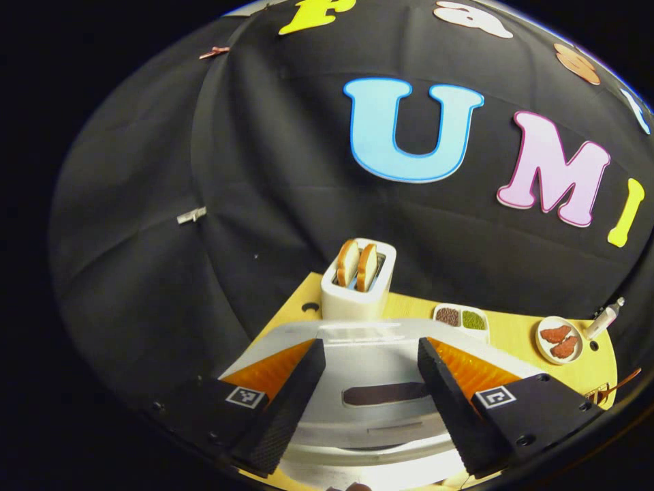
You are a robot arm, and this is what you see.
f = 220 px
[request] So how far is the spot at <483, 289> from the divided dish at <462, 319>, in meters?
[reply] A string stretched from the spot at <483, 289> to the divided dish at <462, 319> would measure 0.130 m.
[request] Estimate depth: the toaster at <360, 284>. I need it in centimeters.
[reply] From the lens, the toaster at <360, 284> is about 42.7 cm away.
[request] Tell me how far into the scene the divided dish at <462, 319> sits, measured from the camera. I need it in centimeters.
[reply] The divided dish at <462, 319> lies at roughly 47.4 cm from the camera.
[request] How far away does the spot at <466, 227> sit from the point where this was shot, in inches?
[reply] The spot at <466, 227> appears at a camera distance of 17.9 in.
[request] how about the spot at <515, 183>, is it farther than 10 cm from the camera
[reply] yes
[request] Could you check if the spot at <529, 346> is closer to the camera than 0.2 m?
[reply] no
